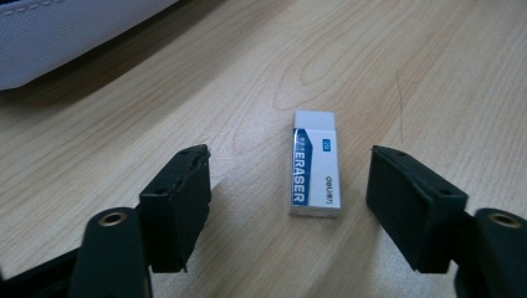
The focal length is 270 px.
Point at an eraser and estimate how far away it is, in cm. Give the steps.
Pixel: (315, 186)
Endpoints: (293, 162), (337, 164)
Span in the image = √((337 - 293)² + (164 - 162)²) = 44 px
Physical span ≈ 1.7 cm
Distance = focal length · physical span / span in the image = 270 · 1.7 / 44 = 10.4 cm
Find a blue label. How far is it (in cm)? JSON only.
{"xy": [302, 149], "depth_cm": 10.5}
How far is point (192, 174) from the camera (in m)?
0.076
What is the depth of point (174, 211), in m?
0.065
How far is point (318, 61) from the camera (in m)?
0.146
